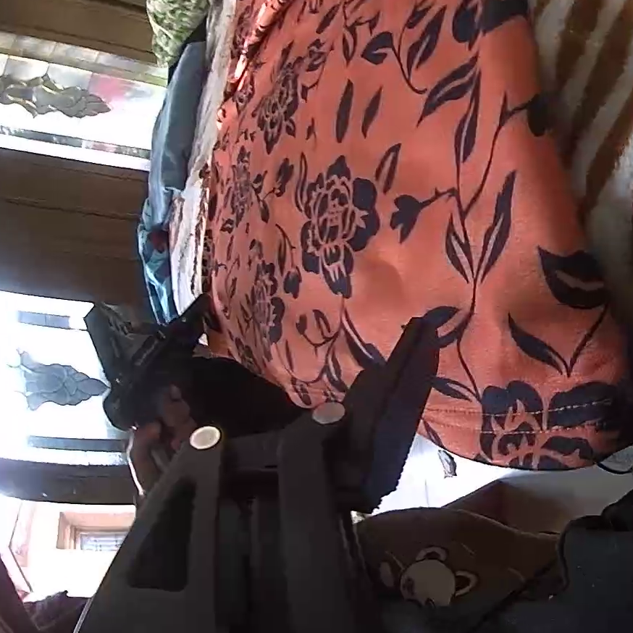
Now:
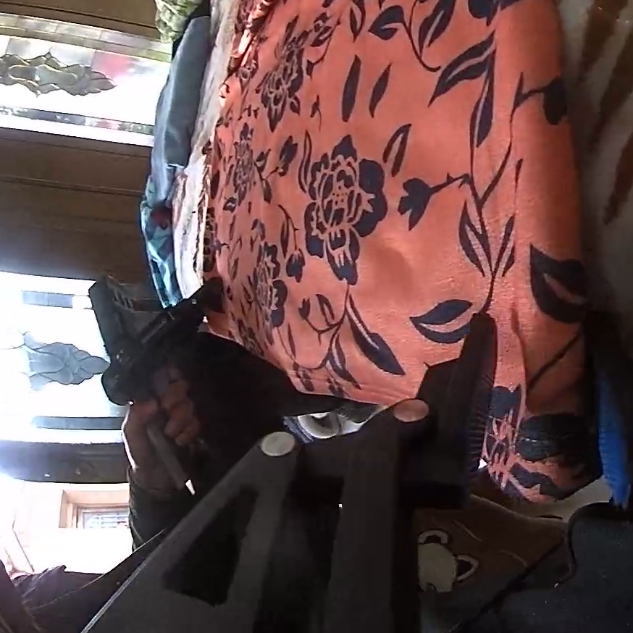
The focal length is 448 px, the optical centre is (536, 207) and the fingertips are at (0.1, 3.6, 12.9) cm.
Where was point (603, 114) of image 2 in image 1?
[575, 129]
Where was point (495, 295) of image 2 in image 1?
[477, 301]
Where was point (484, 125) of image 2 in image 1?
[469, 142]
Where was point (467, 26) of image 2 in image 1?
[451, 50]
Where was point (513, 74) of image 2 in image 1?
[496, 94]
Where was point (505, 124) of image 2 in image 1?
[488, 141]
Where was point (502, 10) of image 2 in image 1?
[484, 34]
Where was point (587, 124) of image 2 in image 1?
[561, 139]
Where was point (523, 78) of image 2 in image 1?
[507, 97]
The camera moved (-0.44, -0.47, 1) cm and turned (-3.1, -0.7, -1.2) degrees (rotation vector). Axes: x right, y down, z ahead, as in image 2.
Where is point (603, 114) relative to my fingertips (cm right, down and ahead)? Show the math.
In image 1: (575, 129)
Lens distortion: small
Corrected for the turn = (575, 129) rotated by (3.1, 0.7, 1.2) degrees = (583, 105)
Shift in x = 583 − 603 = -20 px
Pixels from centre = 583 − 536 = 47 px
Depth = (focal length × move right − pixels from centre × move ahead) ÷ shift = (448 × (-0.44) − 47 × 1) ÷ (-20) = (-197.12 − 47) ÷ (-20) = -244.12 ÷ (-20) = 12.2 cm
Right of the camera = (x − centre x) × depth ÷ focal length = (603 − 536) × 12.2 ÷ 448 = 1.8 cm
Down from the camera = (y − centre y) × depth ÷ focal length = (114 − 207) × 12.2 ÷ 448 = -2.5 cm
From the fingertips = (right, down, depth) − fingertips = (1.8, -2.5, 12.2) − (0.1, 3.6, 12.9) = (1.7, -6.1, -0.7) cm
Between the fingers? no
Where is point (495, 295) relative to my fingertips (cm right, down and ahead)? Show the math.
In image 1: (477, 301)
Lens distortion: small
Corrected for the turn = (477, 301) rotated by (3.1, 0.7, 1.2) degrees = (481, 275)
Shift in y = 275 − 295 = -20 px
Pixels from centre = 275 − 207 = 68 px
Depth = (focal length × move down − pixels from centre × move ahead) ÷ shift = (448 × (-0.47) − 68 × 1) ÷ (-20) = (-210.56 − 68) ÷ (-20) = -278.56 ÷ (-20) = 13.9 cm
Right of the camera = (x − centre x) × depth ÷ focal length = (495 − 536) × 13.9 ÷ 448 = -1.3 cm
Down from the camera = (y − centre y) × depth ÷ focal length = (295 − 207) × 13.9 ÷ 448 = 2.7 cm
From the fingertips = (right, down, depth) − fingertips = (-1.3, 2.7, 13.9) − (0.1, 3.6, 12.9) = (-1.4, -0.9, 1.0) cm
Between the fingers? maybe
